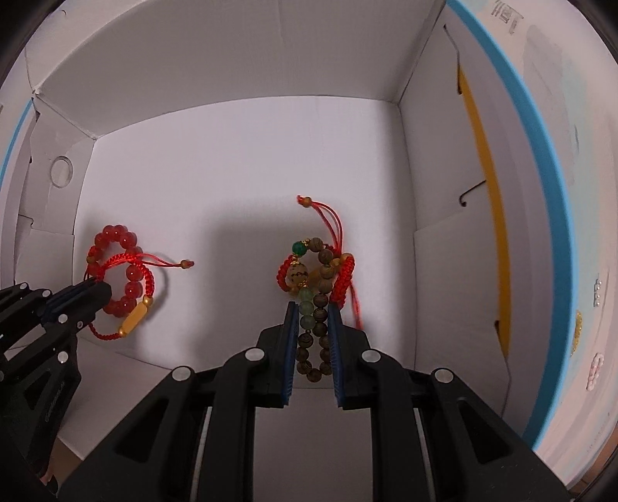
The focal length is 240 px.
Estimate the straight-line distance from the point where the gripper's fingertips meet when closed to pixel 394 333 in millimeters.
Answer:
57

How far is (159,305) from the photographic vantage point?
146mm

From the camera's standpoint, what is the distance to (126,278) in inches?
5.73

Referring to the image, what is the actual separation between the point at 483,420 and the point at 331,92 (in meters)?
0.215

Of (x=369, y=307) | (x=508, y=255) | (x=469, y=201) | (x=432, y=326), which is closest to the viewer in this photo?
(x=508, y=255)

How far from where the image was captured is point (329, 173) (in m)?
0.157

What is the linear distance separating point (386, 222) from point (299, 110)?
109mm

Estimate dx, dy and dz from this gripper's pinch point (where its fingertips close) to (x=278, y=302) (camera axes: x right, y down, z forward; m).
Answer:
(-0.024, -0.004, 0.018)

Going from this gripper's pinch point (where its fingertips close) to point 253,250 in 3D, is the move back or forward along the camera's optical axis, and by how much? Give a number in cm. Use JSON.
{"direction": "forward", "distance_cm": 2.2}

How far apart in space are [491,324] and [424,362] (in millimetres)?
73

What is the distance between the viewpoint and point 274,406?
62 millimetres

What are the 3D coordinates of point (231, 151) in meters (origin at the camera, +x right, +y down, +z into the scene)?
(-0.061, -0.075, 0.158)

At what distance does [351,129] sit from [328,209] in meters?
0.067

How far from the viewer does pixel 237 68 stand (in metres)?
0.129

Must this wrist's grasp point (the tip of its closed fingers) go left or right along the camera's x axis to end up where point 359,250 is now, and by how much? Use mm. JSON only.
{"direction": "right", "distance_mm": 28}

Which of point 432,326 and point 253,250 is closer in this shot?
point 432,326

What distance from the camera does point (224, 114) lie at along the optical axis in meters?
0.162

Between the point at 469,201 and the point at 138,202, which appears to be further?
the point at 138,202

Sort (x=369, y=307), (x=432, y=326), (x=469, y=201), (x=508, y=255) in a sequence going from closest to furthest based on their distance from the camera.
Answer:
(x=508, y=255), (x=469, y=201), (x=432, y=326), (x=369, y=307)

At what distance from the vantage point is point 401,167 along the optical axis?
158 millimetres

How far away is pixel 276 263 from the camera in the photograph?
5.90 inches

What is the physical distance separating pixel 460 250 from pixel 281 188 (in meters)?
0.116

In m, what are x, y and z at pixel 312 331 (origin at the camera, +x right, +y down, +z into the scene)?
(-0.001, 0.040, 0.115)

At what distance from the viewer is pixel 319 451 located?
0.138 metres

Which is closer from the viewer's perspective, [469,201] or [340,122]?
[469,201]

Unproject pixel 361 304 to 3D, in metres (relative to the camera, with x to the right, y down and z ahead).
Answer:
(0.030, 0.033, 0.148)
